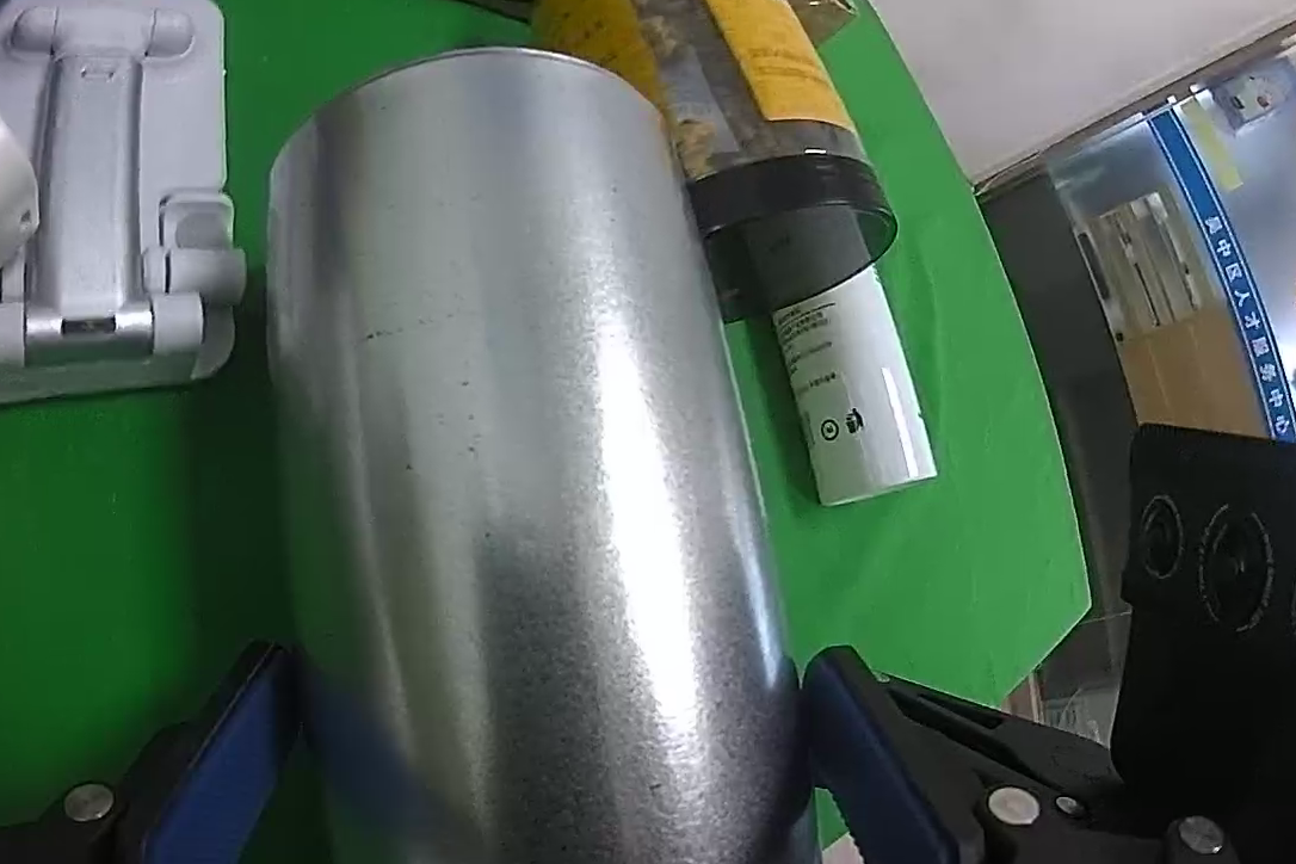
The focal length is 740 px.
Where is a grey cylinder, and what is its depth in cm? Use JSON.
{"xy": [559, 741], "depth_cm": 9.1}
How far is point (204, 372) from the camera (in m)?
0.138
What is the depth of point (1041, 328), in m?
2.011
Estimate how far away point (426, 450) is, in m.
0.102
